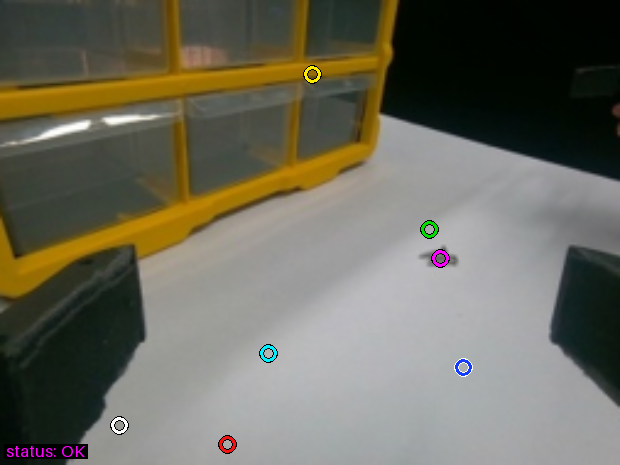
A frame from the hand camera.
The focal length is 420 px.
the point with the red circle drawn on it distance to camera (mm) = 189
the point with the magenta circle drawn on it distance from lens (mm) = 336
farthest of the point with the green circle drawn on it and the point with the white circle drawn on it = point with the green circle drawn on it
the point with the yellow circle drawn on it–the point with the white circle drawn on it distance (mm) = 303
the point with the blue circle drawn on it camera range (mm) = 242
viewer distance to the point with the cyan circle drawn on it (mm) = 238
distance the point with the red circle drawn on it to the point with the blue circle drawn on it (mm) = 138
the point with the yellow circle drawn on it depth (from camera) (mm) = 370
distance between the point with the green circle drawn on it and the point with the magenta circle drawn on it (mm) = 46
